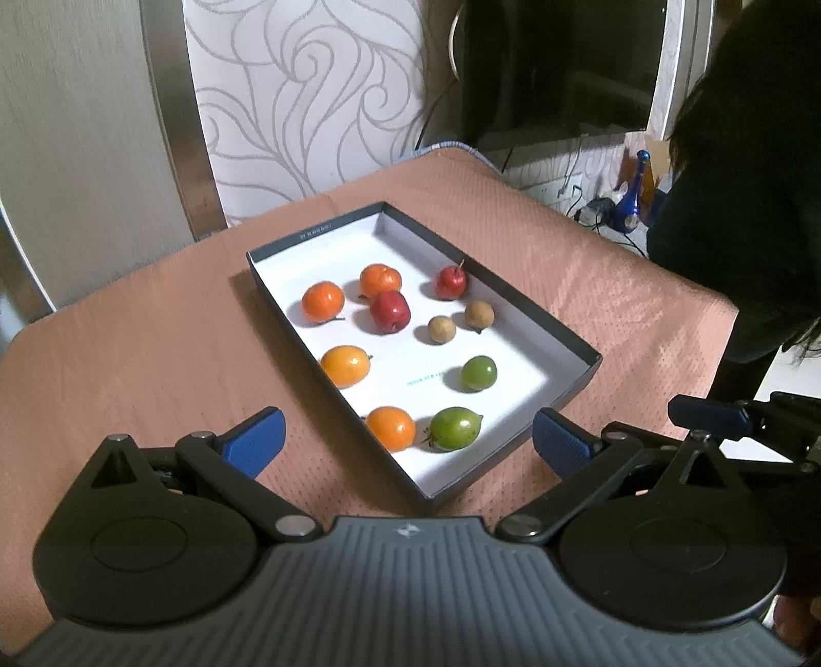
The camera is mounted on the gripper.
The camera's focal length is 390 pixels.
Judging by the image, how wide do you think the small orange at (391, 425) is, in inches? about 1.3 in
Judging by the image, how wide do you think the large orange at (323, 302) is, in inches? about 1.5 in
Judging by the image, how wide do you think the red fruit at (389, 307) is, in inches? about 1.3 in
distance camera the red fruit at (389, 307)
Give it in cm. about 32.6 cm
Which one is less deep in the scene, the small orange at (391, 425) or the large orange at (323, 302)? the small orange
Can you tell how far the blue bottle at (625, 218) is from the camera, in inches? about 46.1 in
